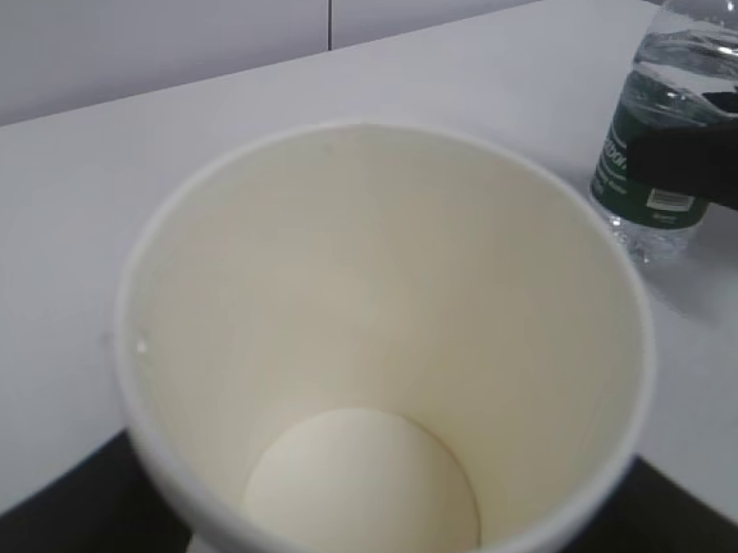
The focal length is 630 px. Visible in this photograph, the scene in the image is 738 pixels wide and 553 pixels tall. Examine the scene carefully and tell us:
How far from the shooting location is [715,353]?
28.8 cm

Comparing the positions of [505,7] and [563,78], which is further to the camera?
[505,7]

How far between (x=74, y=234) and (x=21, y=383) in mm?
93

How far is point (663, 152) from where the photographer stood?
0.855 ft

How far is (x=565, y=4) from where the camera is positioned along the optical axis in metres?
0.622

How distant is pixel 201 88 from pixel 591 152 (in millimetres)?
267

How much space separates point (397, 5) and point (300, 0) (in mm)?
98

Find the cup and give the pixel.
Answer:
(374, 344)

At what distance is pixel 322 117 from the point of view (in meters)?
0.415

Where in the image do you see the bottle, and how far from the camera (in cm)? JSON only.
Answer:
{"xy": [645, 104], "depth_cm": 26.1}

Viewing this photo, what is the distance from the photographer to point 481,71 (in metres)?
0.486

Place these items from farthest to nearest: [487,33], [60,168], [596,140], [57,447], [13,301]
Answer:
1. [487,33]
2. [596,140]
3. [60,168]
4. [13,301]
5. [57,447]

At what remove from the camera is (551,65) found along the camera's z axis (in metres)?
0.506

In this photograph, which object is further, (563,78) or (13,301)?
(563,78)

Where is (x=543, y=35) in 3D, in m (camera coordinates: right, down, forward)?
(0.155, -0.214, 0.555)

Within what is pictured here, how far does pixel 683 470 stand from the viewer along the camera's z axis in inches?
9.51

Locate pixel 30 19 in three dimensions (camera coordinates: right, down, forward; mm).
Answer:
(-199, -151, 365)

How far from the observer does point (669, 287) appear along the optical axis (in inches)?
12.59
